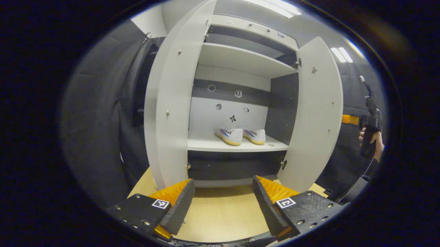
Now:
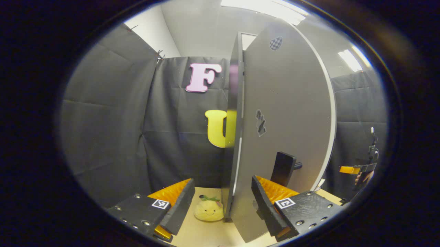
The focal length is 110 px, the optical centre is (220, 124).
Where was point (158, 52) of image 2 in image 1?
[146, 34]
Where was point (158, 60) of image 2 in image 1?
[145, 40]
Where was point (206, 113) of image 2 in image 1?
hidden
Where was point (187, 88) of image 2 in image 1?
hidden
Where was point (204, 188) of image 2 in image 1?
hidden
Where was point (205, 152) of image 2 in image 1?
hidden
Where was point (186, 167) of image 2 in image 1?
hidden
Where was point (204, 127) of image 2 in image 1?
hidden
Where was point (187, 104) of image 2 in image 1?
hidden
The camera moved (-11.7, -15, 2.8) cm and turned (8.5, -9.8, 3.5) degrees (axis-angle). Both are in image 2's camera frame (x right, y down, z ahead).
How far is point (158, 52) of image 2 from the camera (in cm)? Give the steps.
In image 1: (146, 34)
Lens distortion: too large to triangulate
Depth ≈ 79.2 cm
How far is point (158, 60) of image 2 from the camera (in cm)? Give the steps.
In image 1: (145, 40)
Lens distortion: too large to triangulate
Depth ≈ 80.6 cm
